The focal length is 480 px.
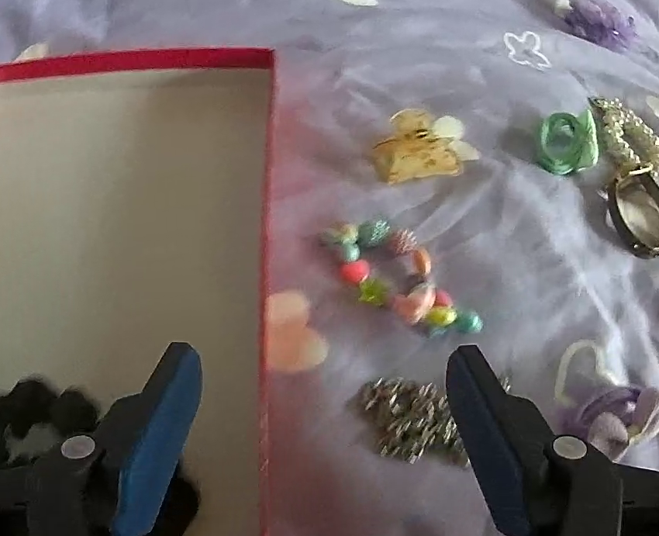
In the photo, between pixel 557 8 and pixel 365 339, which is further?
pixel 557 8

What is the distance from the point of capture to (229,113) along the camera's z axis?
0.25 m

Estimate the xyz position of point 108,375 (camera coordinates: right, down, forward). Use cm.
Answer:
(-9.0, 4.5, 17.8)

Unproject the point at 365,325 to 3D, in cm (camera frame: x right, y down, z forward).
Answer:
(1.5, 2.5, 20.3)

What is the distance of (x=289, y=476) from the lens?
6.49 inches

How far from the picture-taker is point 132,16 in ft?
0.93

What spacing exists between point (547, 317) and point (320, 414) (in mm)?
117

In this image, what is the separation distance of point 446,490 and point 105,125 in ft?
0.83

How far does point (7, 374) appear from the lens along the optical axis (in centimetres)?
17.1

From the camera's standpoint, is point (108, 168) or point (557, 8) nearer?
point (108, 168)

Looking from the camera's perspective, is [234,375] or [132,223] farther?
[132,223]

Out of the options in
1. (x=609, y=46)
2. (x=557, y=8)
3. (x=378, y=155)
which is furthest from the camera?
(x=557, y=8)

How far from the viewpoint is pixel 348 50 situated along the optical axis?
28.8 centimetres

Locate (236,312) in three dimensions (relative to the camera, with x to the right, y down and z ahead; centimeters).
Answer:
(-3.9, 1.9, 19.7)

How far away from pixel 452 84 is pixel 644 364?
0.20m

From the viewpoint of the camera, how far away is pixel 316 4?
0.30 meters

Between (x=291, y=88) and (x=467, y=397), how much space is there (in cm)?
22.5

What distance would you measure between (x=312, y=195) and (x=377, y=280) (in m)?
0.06

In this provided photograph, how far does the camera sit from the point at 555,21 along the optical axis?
37.0cm

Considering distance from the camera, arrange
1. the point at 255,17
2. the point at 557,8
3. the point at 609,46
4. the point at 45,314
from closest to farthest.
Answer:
the point at 45,314 < the point at 255,17 < the point at 609,46 < the point at 557,8

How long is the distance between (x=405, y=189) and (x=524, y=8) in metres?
0.27

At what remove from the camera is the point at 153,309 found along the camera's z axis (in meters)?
0.20

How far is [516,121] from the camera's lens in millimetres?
277
